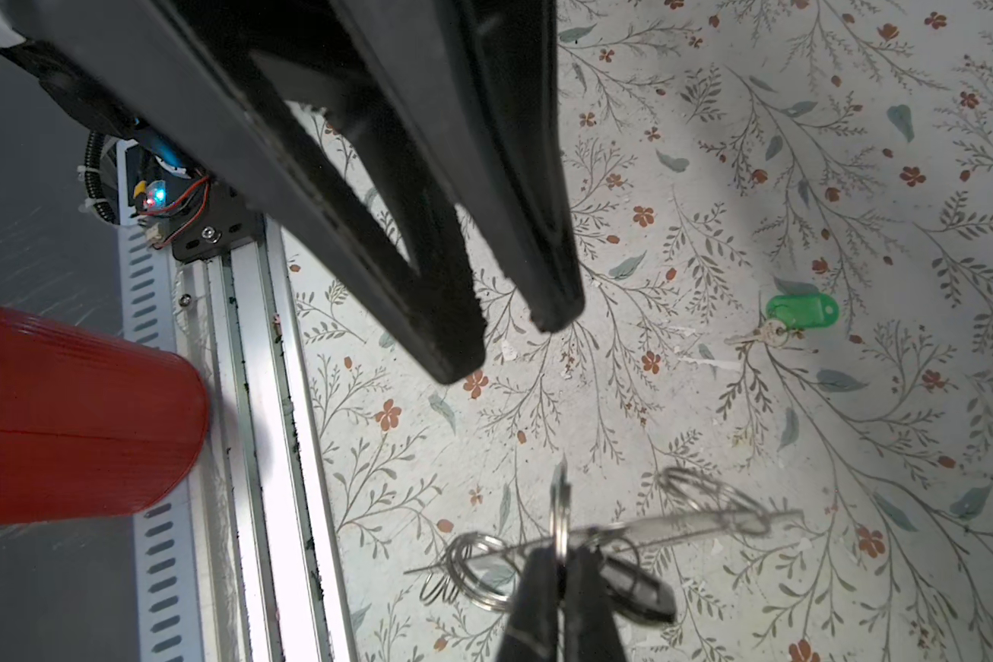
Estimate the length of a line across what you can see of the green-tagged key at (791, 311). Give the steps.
True size ~ 5.0 cm
Opposite edges: (766, 313), (838, 309)
Size in pixels = sqrt((838 - 766)**2 + (313 - 309)**2) = 72 px
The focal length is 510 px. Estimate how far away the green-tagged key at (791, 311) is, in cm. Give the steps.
Distance = focal length * true size / size in pixels = 510 * 5.0 / 72 = 35.4 cm
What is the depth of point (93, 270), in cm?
41.2
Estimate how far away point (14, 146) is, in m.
0.461
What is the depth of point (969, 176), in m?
0.377
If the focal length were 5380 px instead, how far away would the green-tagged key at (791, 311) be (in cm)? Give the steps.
Distance = focal length * true size / size in pixels = 5380 * 5.0 / 72 = 373.6 cm
